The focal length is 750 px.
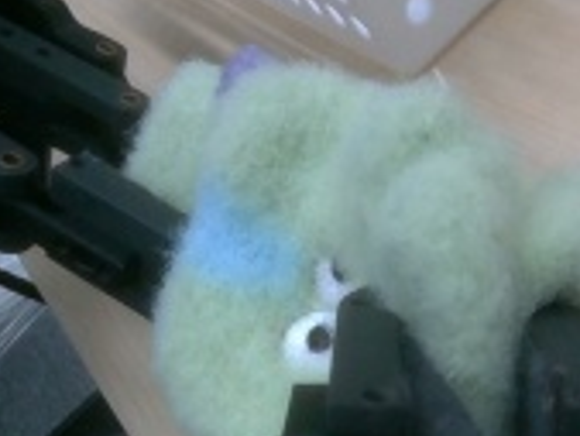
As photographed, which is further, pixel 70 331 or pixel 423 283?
pixel 70 331

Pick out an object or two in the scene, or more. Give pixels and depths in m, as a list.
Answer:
- sock (392, 204): 0.085 m

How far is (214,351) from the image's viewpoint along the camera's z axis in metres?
0.096

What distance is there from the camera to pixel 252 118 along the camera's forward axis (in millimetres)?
97

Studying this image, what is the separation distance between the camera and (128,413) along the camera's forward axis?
0.759 ft

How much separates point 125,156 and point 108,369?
0.094m

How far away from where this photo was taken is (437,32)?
0.802ft

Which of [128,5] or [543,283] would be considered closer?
[543,283]

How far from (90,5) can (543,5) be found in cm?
25.9

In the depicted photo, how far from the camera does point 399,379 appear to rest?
73 mm

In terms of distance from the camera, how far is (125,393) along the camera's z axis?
0.777ft

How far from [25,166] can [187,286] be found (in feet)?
0.219

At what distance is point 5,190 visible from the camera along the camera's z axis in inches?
5.90

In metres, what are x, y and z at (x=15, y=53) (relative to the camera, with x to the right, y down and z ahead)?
(-0.062, -0.037, 0.185)

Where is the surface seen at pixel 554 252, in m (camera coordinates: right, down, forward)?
(0.030, 0.004, 0.082)

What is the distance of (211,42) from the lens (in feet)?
1.091

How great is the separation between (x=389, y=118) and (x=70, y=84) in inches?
4.47

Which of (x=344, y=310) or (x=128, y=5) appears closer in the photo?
(x=344, y=310)
